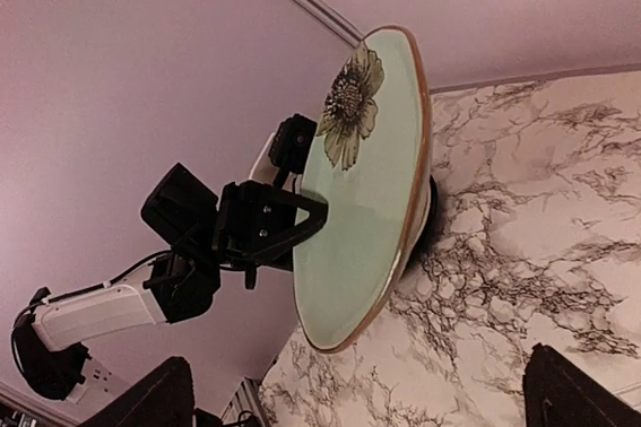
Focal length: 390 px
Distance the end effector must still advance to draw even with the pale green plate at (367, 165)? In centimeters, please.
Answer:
14.1 centimeters.
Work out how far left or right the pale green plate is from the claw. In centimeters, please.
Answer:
0.8 centimeters right.
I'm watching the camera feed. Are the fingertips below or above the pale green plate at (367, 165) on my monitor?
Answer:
Below.
